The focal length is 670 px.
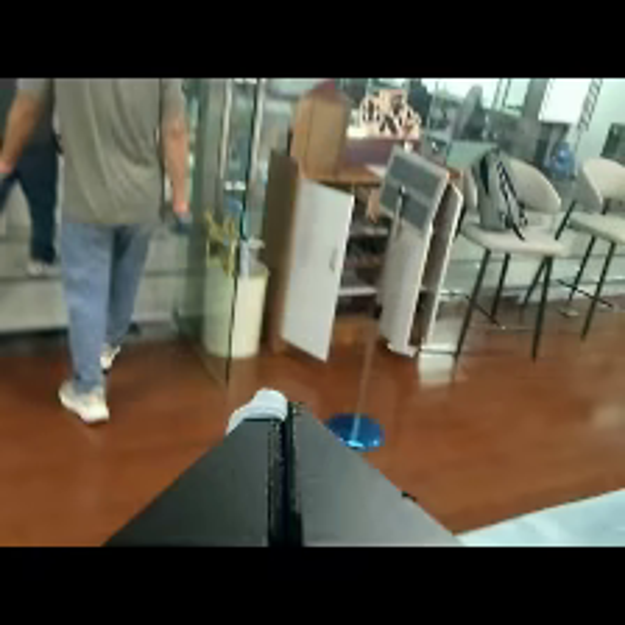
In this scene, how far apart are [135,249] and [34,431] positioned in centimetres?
59.8

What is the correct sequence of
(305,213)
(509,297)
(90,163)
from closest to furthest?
(90,163) < (305,213) < (509,297)

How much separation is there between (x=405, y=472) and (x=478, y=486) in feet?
0.74

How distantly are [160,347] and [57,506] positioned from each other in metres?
0.89

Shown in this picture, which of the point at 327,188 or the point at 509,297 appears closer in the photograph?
the point at 327,188

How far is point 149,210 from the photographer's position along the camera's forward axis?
1844 millimetres

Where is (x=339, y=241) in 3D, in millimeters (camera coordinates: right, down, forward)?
(163, -279, 2289)

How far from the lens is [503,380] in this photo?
2.72 metres

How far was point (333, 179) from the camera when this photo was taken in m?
2.35

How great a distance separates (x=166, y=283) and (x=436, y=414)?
43.21 inches

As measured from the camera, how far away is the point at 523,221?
278.3 centimetres

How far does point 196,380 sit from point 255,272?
43.0 cm

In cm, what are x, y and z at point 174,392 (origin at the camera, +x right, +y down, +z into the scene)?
(-38.8, 23.0, 223.4)

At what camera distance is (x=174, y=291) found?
2.51 metres

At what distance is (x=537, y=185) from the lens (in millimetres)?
2819

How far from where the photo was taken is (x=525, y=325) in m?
3.23

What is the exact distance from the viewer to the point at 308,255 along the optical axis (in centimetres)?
236.7

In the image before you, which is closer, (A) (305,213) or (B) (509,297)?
(A) (305,213)

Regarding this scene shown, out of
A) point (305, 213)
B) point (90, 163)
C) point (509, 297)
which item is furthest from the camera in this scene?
point (509, 297)

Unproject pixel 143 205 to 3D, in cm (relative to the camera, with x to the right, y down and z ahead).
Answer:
(-39.9, -32.0, 181.6)

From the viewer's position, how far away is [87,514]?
1.68 meters

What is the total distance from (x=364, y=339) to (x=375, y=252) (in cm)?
38.7
